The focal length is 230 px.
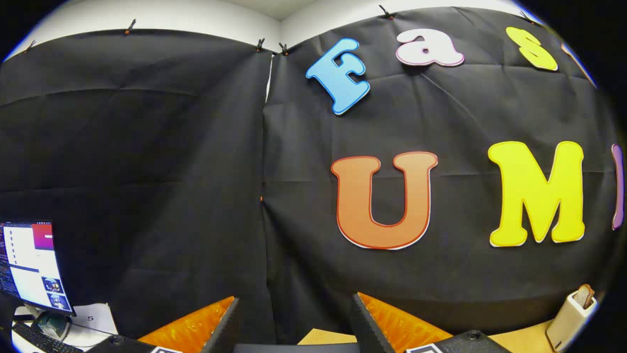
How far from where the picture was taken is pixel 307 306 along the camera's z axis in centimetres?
64.0

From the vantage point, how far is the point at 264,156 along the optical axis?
0.800 m

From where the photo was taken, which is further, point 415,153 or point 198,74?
point 198,74

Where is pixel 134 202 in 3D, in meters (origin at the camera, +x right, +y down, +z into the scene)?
(-0.558, 0.071, 0.535)

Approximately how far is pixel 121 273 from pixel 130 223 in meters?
0.198

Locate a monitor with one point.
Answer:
[25, 264]

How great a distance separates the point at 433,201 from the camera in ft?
1.674

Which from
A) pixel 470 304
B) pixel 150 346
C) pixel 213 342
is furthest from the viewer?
pixel 470 304

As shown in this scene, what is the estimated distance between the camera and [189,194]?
647mm

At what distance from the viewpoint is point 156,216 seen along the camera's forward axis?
0.577 meters

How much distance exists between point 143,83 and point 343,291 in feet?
3.306

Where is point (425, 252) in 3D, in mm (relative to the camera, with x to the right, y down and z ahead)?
(292, 208, 491)

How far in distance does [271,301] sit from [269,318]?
0.083 metres

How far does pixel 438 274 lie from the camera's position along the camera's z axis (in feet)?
1.503

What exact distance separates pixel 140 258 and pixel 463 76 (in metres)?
1.157

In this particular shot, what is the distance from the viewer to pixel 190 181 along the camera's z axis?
0.654 metres

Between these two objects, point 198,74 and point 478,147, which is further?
point 198,74

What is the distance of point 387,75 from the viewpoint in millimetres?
626

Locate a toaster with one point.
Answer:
(570,317)
